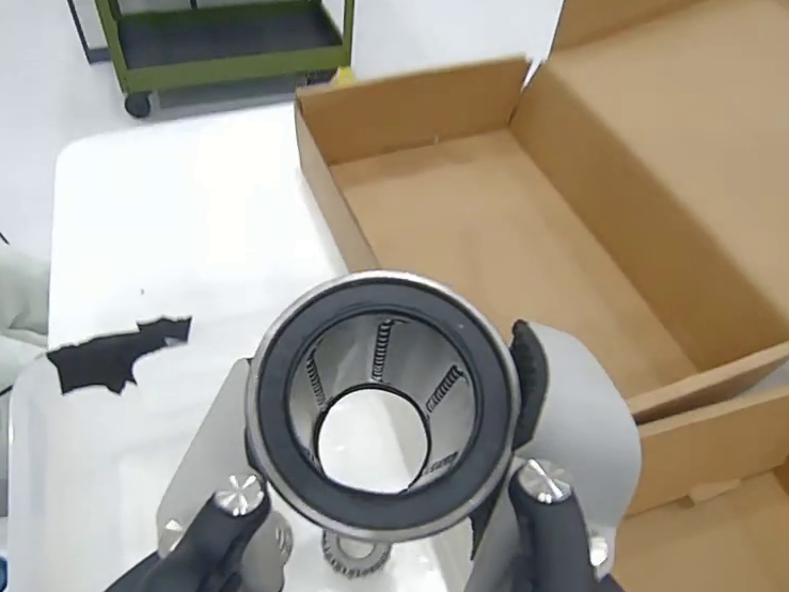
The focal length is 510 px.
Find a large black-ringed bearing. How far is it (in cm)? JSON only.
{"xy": [417, 512], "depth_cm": 9.1}
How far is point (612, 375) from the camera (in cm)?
33.7
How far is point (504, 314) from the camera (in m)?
0.362
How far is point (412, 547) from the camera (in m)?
0.284
